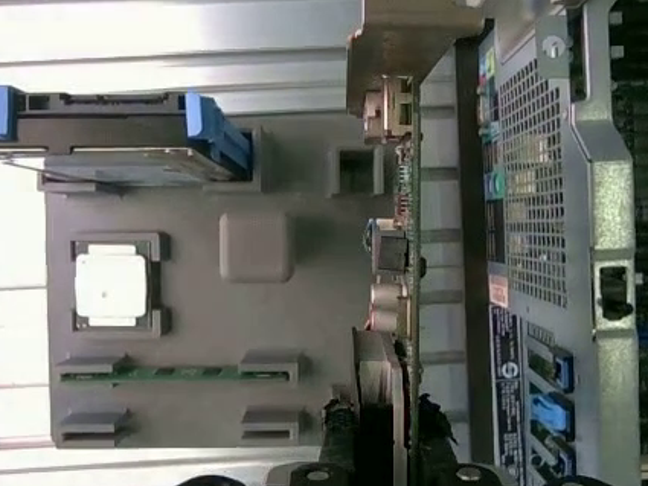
Straight-line distance, the gpu at [388, 395] to the spot at [525, 111]: 19.7 cm.
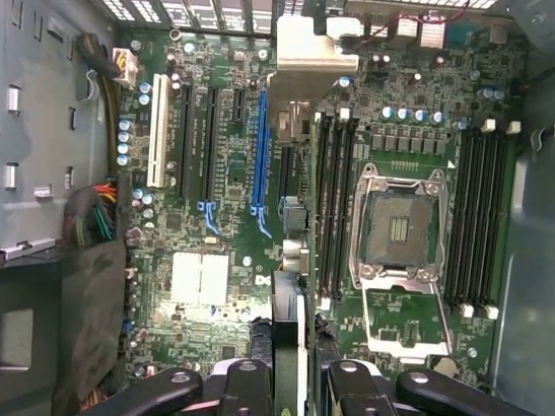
Straight-line distance, the empty CPU socket at [398, 231] to the gpu at [290, 341]: 21.7 cm.
